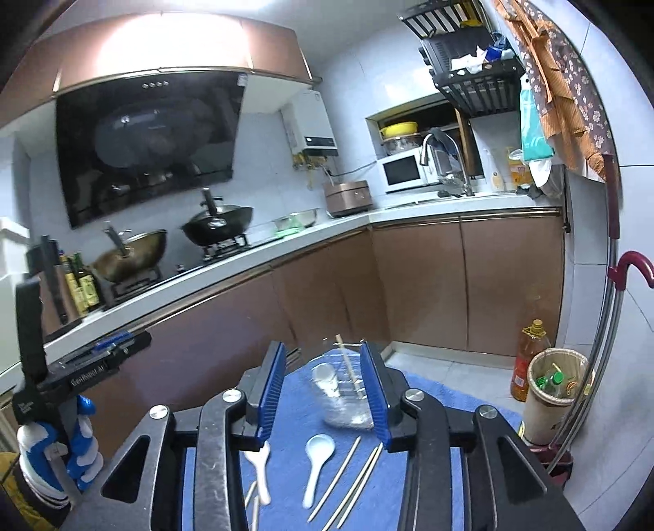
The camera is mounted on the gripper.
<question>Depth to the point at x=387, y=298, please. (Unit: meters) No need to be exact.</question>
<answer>About 1.30 m.</answer>
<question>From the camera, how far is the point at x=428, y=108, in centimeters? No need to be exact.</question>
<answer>It's 132 cm away.</answer>
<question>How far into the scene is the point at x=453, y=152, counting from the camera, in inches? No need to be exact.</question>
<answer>It's roughly 42 in from the lens.</answer>
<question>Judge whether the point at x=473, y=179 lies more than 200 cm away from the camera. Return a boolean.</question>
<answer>false</answer>
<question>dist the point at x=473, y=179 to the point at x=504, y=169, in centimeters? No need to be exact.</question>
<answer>Roughly 21 cm in a straight line.</answer>
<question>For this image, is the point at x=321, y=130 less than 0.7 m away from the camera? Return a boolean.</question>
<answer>false</answer>
